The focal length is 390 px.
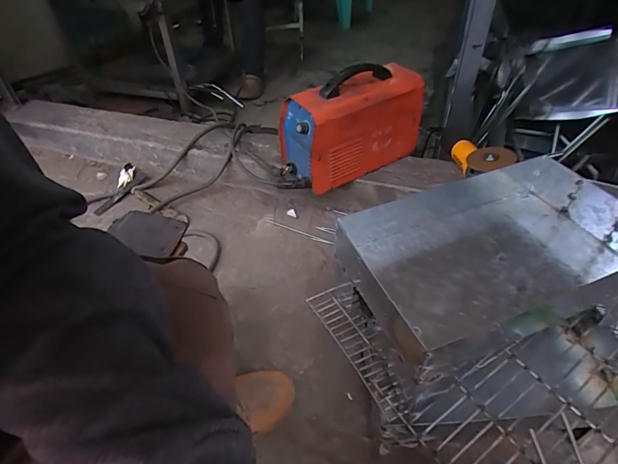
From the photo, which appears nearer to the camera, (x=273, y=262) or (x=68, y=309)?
(x=68, y=309)

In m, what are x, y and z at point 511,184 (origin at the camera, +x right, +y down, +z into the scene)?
(0.333, -0.078, 0.639)

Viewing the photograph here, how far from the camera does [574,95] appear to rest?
1.545 metres

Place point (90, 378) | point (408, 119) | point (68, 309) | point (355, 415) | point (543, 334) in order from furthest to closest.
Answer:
point (408, 119)
point (355, 415)
point (543, 334)
point (68, 309)
point (90, 378)

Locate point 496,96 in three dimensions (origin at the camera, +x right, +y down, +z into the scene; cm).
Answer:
(80.3, -57.8, 166.3)

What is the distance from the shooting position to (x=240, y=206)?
1065 mm

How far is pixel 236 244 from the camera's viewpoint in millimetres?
1009

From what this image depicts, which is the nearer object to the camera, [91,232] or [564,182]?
[91,232]

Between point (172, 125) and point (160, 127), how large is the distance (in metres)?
0.038

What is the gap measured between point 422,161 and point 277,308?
531 millimetres

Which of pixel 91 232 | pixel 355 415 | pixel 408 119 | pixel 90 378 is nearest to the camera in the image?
pixel 90 378

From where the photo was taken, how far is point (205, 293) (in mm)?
310

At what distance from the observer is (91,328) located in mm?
190

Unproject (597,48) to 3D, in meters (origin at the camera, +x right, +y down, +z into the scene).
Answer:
(1.090, -0.695, 1.473)

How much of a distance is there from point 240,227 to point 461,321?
0.680 meters

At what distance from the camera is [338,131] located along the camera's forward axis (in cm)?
83.1

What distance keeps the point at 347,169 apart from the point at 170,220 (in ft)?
1.548

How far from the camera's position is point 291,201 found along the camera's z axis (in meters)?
1.076

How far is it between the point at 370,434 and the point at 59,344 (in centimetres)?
58.7

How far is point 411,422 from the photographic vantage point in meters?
0.492

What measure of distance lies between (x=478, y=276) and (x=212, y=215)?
2.426 feet

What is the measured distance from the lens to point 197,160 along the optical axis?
1096 mm

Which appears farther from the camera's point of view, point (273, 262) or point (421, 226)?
point (273, 262)
